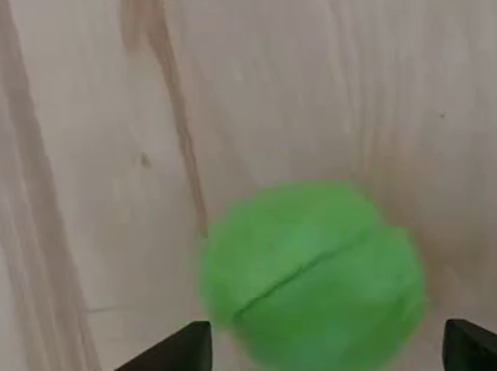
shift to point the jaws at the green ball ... 0.003 m left and 0.015 m up
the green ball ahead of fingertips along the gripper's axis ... 0.006 m
